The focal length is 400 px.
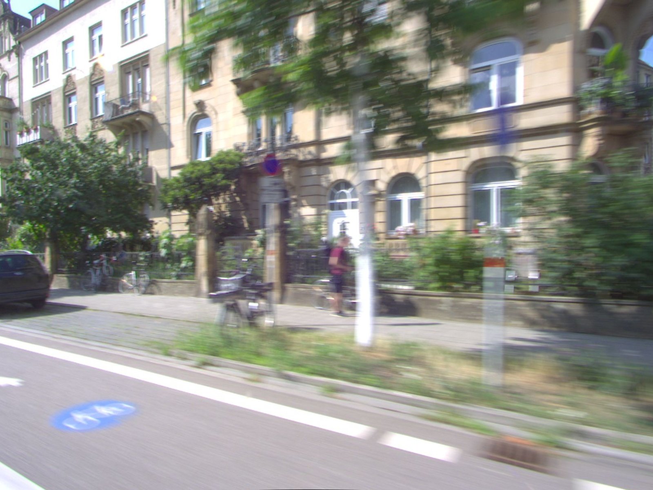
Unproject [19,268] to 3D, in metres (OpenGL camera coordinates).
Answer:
(-7.54, -0.55, -9.48)

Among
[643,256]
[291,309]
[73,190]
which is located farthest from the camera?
[73,190]

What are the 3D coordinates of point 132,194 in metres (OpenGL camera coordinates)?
(-8.33, 2.08, -16.89)

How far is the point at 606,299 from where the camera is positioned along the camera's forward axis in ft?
22.6

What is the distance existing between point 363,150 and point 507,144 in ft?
5.47

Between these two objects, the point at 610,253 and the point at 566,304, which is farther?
the point at 566,304

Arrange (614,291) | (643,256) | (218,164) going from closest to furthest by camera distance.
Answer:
1. (643,256)
2. (614,291)
3. (218,164)

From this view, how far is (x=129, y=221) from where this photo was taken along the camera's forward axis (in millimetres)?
15354

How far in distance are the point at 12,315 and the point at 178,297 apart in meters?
3.93

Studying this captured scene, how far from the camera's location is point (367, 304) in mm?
5162

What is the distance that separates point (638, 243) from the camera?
6.48 metres

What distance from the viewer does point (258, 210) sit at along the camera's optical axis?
17870mm

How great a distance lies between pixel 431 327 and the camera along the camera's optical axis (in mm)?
7386

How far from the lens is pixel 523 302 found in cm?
742

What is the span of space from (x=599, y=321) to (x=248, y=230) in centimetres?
1359

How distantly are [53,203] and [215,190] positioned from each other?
571cm

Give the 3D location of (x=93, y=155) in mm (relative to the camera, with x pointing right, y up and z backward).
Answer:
(-9182, 3367, -15394)

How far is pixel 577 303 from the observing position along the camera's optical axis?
7.02 metres

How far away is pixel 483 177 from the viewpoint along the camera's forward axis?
44.8ft

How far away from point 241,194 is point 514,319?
13369mm

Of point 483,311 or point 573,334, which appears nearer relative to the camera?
point 573,334

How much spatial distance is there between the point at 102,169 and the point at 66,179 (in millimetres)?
1252

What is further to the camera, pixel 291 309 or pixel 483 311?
pixel 291 309
